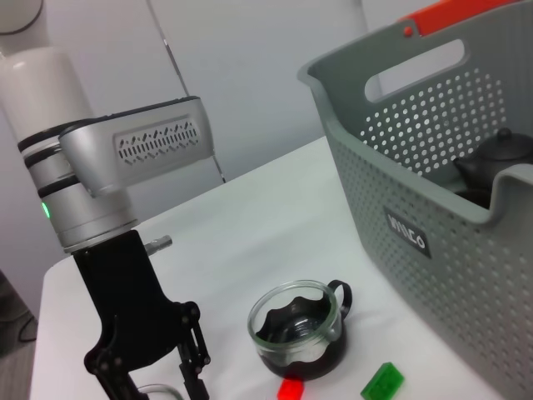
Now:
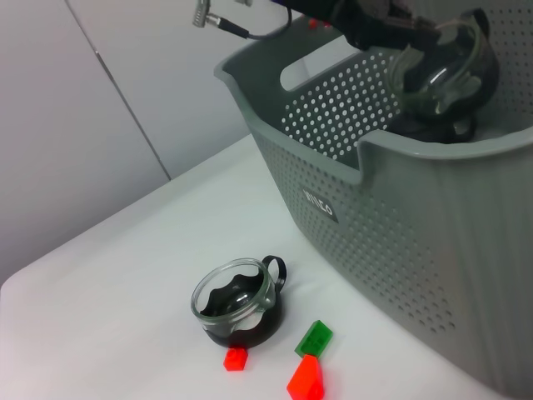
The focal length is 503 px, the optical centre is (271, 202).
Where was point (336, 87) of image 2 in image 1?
[423, 103]
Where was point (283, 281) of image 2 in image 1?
[347, 309]
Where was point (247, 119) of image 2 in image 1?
[330, 128]
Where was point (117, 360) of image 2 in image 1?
[160, 370]
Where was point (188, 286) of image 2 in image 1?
[240, 299]
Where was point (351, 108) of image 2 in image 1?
[437, 127]
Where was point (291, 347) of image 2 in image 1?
[355, 389]
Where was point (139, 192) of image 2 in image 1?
[192, 190]
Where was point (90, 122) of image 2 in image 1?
hidden
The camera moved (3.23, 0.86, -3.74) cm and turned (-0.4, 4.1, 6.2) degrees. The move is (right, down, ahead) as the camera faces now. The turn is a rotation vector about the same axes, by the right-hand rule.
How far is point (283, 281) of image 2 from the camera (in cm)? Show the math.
Match in image 1: (347, 309)
Lens distortion: small
With the camera's turn undone = (347, 309) rotated by (0.4, -4.1, -6.2) degrees = (321, 298)
Shift in x = 321 - 283 = 38 px
Pixels from centre = 321 - 271 = 50 px
Depth = (focal length * move right - pixels from centre * move ahead) / shift = (503 * 3.23 - 50 * (-3.74)) / 38 = (1624.69 - (-187)) / 38 = 1811.69 / 38 = 47.7 cm
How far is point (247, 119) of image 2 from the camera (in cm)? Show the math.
Match in image 1: (330, 128)
Lens distortion: small
With the camera's turn undone = (330, 128) rotated by (0.4, -4.1, -6.2) degrees = (285, 121)
Shift in x = 285 - 247 = 38 px
Pixels from centre = 285 - 271 = 14 px
Depth = (focal length * move right - pixels from centre * move ahead) / shift = (503 * 3.23 - 14 * (-3.74)) / 38 = (1624.69 - (-52.36)) / 38 = 1677.05 / 38 = 44.1 cm
